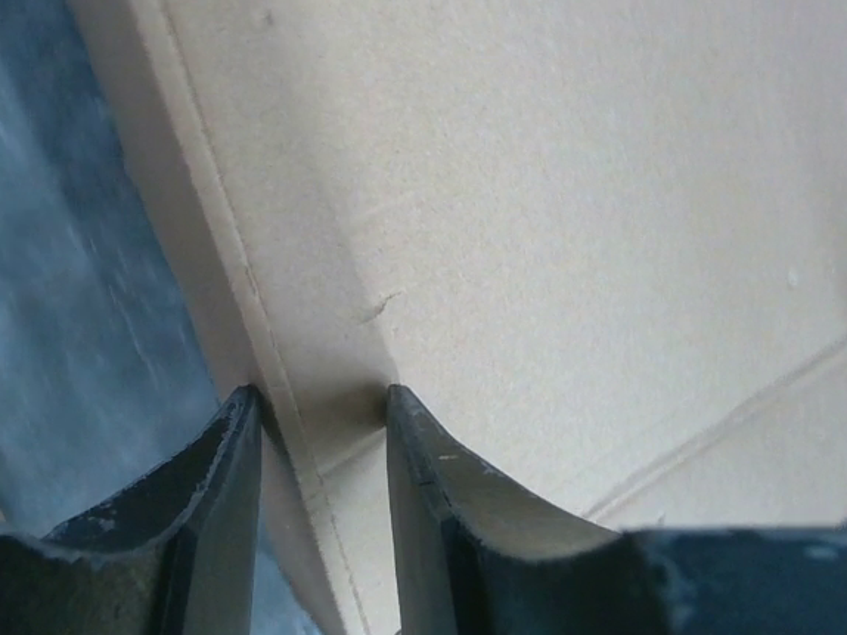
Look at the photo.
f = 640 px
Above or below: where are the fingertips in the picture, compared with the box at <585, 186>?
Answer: Below
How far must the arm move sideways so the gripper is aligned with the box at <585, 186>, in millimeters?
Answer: Right: 66 mm
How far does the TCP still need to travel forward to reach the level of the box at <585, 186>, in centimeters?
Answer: 4.8 cm
